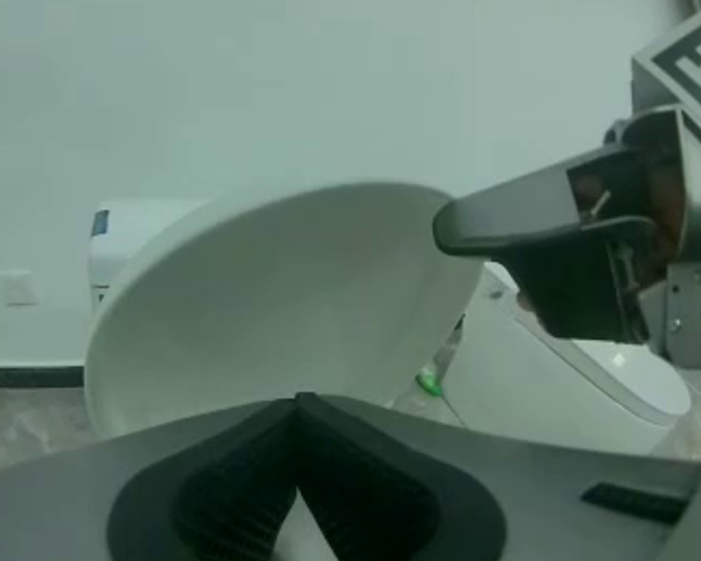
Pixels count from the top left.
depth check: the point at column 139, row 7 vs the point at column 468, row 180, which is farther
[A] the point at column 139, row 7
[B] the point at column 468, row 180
B

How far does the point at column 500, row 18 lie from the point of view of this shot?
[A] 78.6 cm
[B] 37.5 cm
A

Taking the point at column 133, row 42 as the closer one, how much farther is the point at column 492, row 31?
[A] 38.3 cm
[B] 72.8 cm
A

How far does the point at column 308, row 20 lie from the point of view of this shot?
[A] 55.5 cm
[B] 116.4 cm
A

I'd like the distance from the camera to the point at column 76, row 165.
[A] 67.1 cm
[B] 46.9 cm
B

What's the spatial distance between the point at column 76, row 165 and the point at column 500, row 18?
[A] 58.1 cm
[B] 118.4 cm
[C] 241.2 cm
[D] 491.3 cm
B

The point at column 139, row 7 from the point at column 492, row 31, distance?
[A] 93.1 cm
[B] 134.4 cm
A

